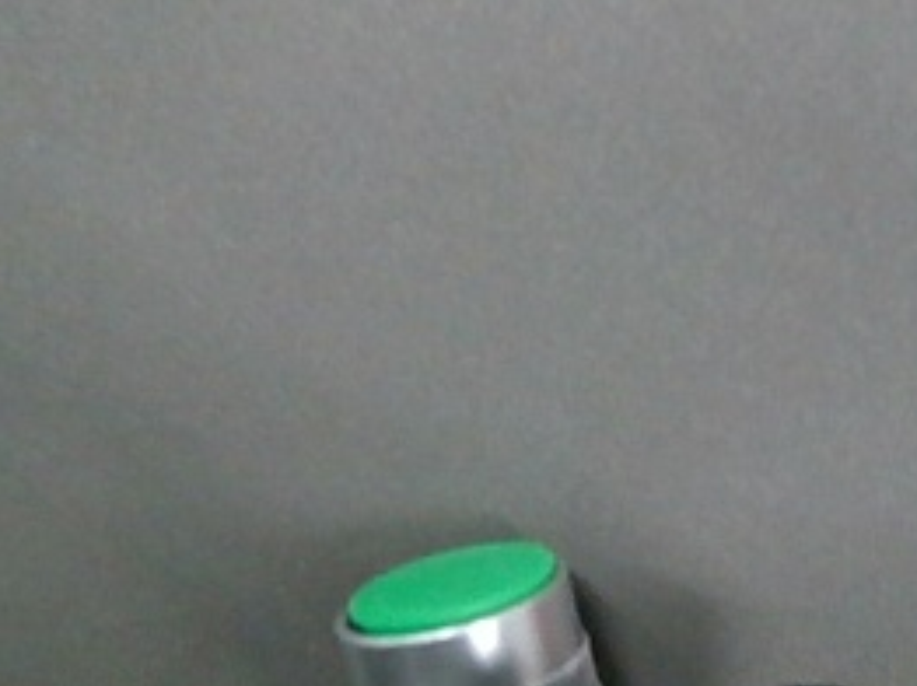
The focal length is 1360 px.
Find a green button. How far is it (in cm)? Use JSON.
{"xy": [453, 589], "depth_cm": 14.8}
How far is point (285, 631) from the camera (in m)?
0.17
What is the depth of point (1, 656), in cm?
17.1
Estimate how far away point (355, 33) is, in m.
0.16
